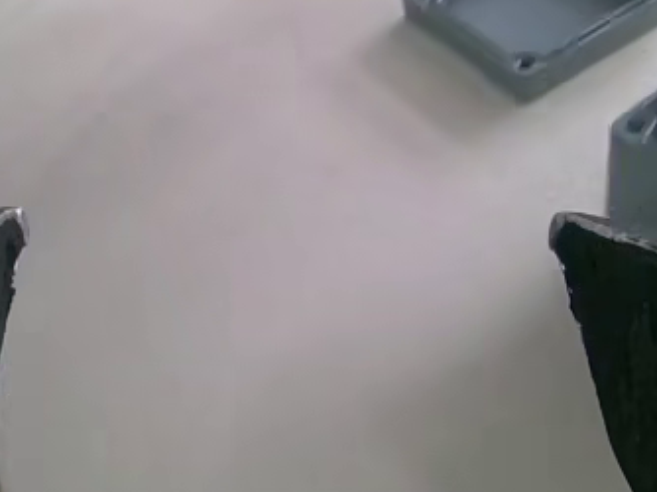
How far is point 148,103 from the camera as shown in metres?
0.32

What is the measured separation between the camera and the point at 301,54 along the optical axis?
1.061 feet

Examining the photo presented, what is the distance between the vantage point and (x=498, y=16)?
310 millimetres

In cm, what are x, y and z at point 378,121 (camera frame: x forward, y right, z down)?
(29.1, 1.8, -4.7)

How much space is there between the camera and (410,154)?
279 mm

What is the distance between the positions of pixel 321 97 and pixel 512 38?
0.08m

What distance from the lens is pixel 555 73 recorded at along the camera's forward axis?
0.28 meters

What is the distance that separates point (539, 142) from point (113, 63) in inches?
7.47

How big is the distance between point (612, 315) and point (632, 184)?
12.9 centimetres

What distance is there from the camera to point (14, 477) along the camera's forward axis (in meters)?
0.23

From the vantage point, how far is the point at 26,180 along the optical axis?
308 mm

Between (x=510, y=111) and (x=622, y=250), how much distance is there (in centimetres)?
19.9

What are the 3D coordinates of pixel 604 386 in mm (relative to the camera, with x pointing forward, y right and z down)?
(96, 32, 16)

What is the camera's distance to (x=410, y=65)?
0.31 metres

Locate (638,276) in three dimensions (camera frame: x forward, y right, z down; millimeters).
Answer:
(89, 33, 3)

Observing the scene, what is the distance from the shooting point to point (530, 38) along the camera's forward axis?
29.9 cm
